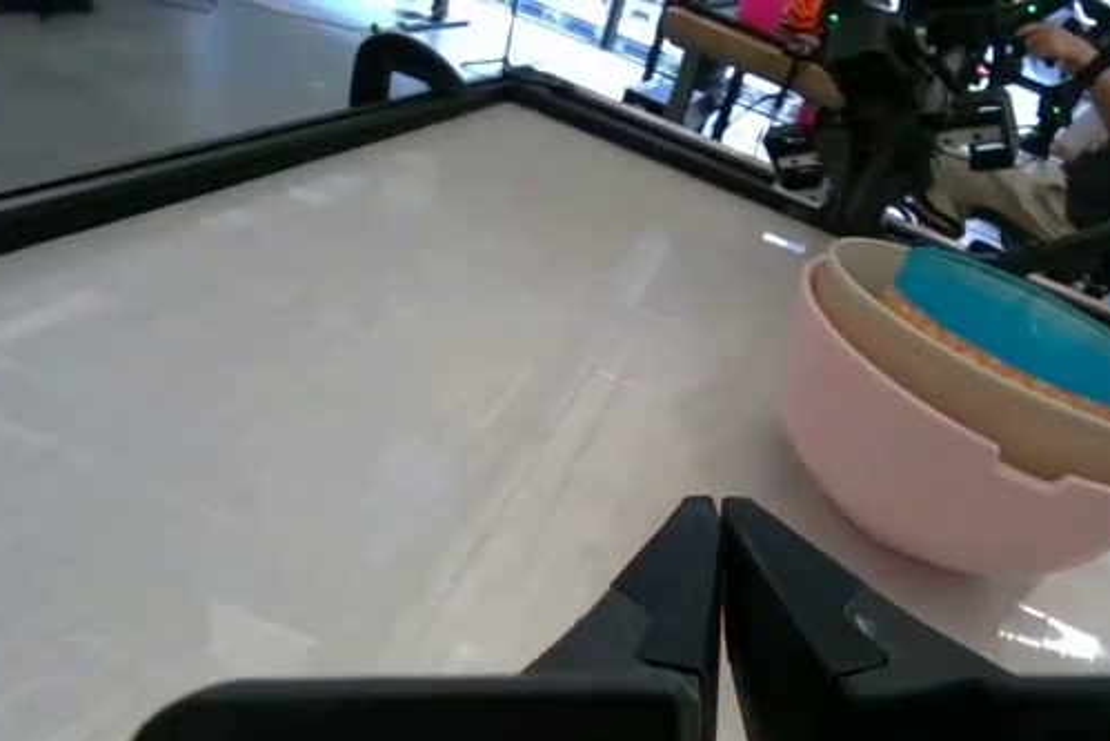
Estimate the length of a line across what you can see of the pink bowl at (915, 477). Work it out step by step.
Physical size ≈ 14.4 cm
Edge pixels: (788, 368), (1109, 551)
Apparent size = √((1109 − 788)² + (551 − 368)²) = 369 px
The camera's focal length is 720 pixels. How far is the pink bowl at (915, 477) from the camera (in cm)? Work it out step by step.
Distance from the camera = focal length × physical size ÷ apparent size = 720 × 14.4 ÷ 369 = 28.1 cm
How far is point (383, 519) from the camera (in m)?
0.25
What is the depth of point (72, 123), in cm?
219.0
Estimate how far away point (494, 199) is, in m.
0.53
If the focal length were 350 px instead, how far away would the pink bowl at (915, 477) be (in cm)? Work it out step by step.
Distance from the camera = focal length × physical size ÷ apparent size = 350 × 14.4 ÷ 369 = 13.7 cm
